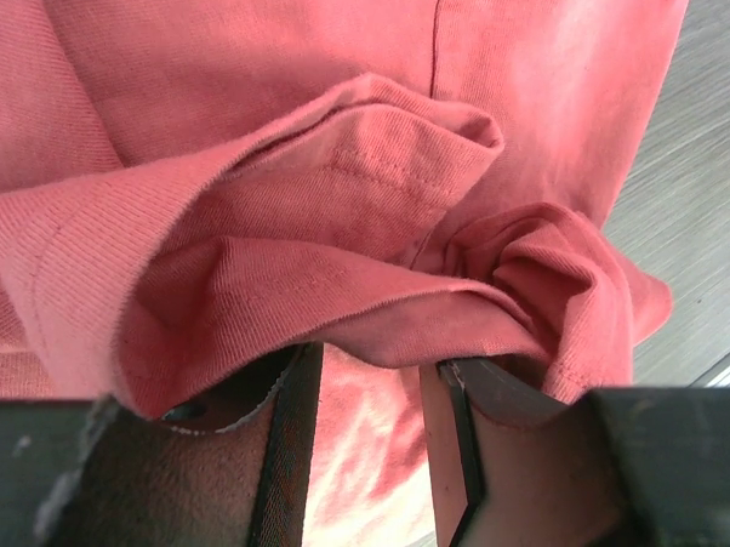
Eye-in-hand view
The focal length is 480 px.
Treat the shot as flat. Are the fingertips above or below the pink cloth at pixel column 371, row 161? Below.
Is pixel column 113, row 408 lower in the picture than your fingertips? Yes.
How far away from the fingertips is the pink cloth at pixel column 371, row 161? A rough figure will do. Roughly 5 centimetres.
